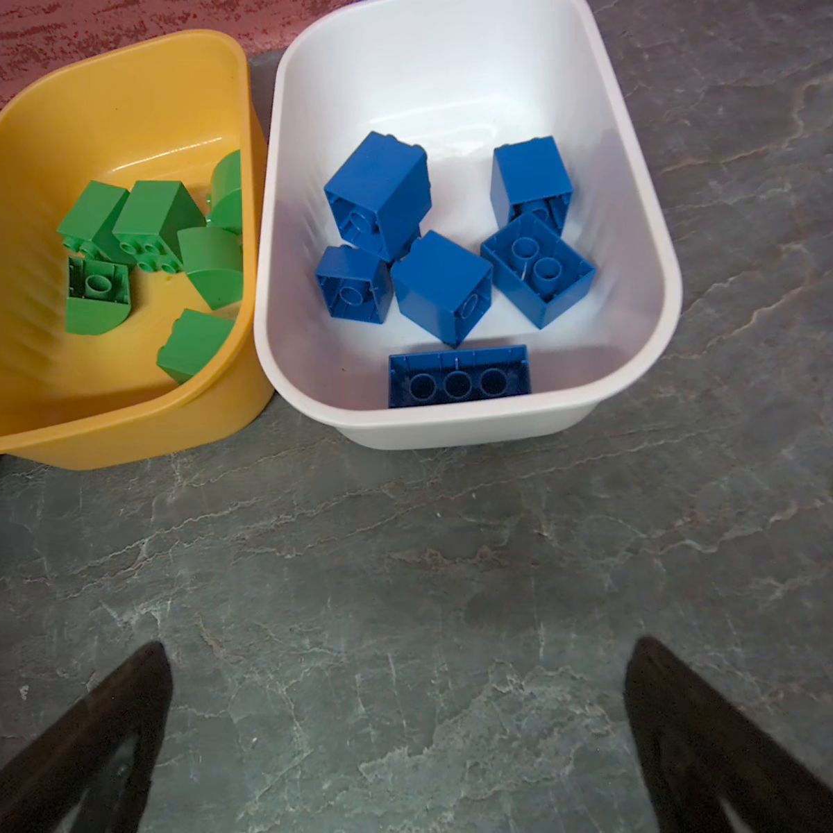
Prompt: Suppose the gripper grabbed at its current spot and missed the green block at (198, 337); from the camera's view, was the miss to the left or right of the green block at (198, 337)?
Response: right

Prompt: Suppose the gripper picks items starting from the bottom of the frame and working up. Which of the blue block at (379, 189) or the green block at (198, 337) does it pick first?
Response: the green block

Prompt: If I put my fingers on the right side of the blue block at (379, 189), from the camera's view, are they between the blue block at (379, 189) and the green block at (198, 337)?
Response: no

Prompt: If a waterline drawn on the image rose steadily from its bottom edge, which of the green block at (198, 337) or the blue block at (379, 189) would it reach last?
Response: the blue block

